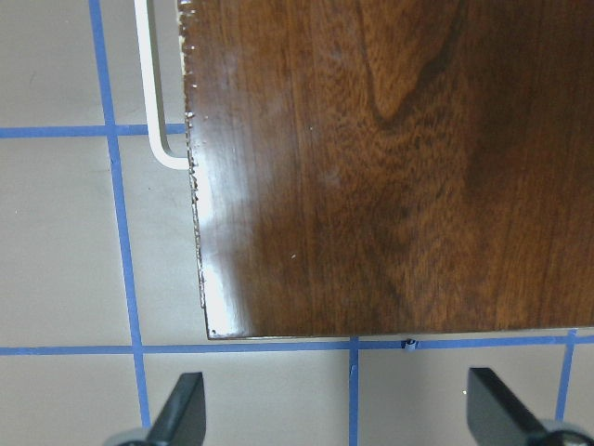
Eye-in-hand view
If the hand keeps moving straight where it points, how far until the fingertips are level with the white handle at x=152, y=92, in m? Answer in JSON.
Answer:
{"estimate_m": 0.143}
